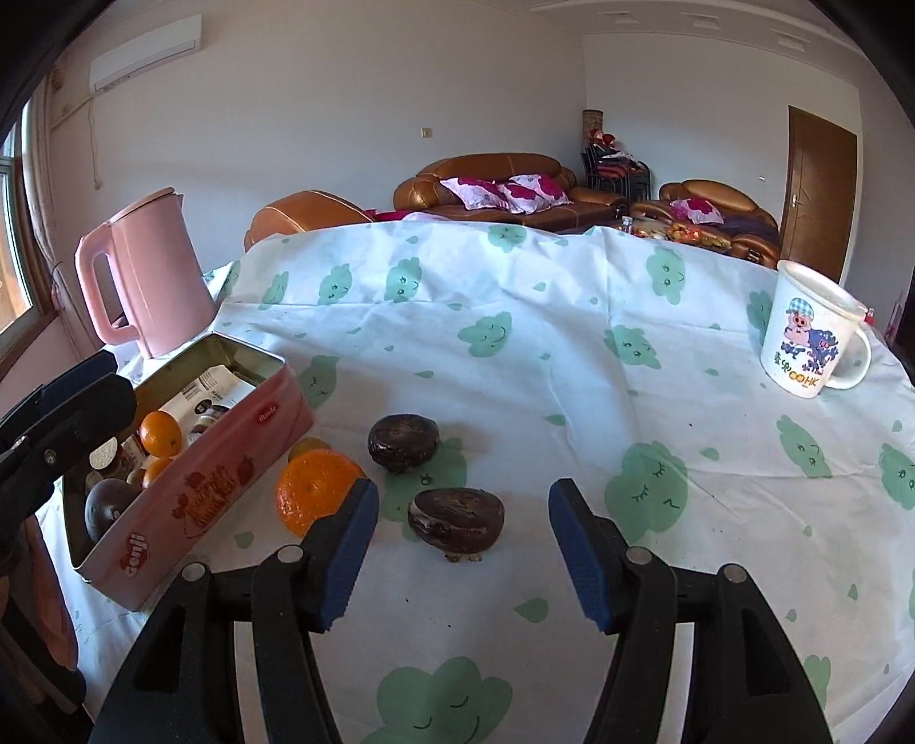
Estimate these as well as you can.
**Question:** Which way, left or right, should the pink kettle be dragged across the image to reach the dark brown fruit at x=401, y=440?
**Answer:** right

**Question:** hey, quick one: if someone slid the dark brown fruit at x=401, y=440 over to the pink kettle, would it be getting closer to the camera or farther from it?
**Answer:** farther

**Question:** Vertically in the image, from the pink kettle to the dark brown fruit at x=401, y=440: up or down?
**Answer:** down

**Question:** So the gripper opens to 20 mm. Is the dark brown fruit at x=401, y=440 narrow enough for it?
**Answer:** no

